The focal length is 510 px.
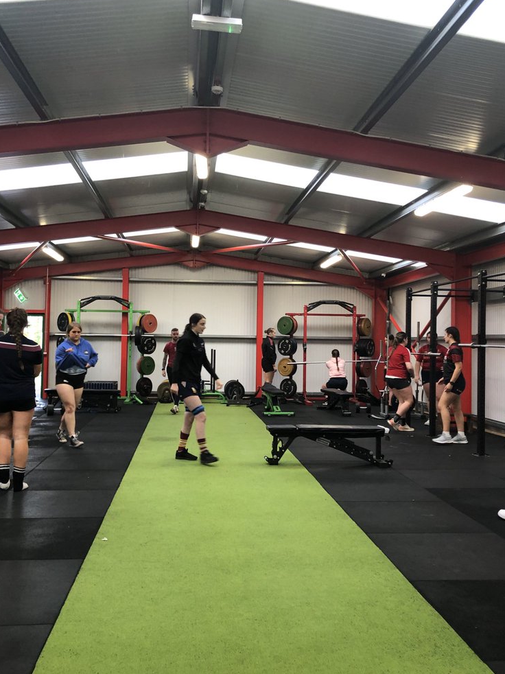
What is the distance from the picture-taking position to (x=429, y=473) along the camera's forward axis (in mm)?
4948

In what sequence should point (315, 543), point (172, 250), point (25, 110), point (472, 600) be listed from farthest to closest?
point (172, 250), point (25, 110), point (315, 543), point (472, 600)

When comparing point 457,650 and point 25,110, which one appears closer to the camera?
point 457,650

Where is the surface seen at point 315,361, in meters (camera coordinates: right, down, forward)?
(1.50, 0.59, 12.29)

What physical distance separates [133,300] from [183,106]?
292 inches

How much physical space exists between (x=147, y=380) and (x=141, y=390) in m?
0.25

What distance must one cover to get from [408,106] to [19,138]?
11.7 ft

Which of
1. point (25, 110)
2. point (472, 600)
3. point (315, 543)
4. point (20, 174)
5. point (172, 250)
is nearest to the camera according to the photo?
point (472, 600)

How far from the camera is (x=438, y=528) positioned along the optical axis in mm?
3428

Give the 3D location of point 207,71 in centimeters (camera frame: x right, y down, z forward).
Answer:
(-39, -229, 440)

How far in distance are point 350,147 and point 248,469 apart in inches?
129

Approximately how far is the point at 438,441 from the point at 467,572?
3.94 m

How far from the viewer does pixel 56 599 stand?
2330 mm

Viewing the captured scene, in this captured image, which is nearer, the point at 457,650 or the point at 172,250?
the point at 457,650

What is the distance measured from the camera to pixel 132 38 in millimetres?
3793

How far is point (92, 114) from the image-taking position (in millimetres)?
4853

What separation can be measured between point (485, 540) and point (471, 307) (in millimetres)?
5729

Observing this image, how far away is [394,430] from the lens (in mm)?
7620

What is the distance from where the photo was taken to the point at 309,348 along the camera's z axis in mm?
12232

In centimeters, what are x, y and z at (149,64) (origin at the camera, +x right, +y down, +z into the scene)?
(-85, -223, 417)

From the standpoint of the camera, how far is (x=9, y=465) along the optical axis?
160 inches

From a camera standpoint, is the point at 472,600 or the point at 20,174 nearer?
the point at 472,600

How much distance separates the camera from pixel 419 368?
28.4 ft
